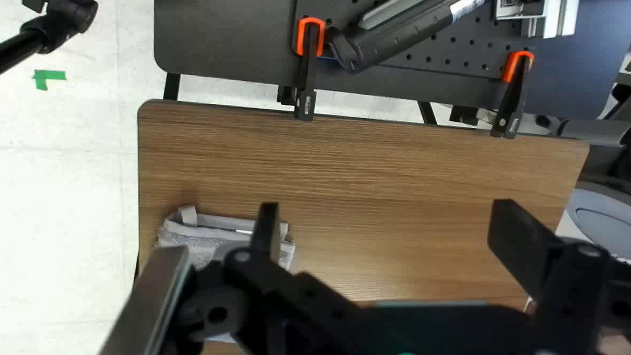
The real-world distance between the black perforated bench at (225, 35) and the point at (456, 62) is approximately 27.2 cm.
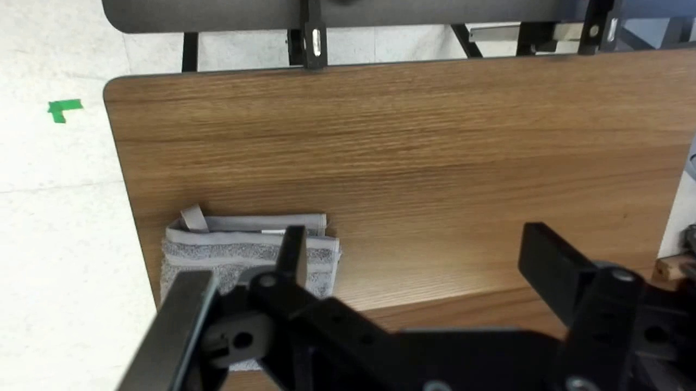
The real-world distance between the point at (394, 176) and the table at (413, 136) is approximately 4.6 cm.
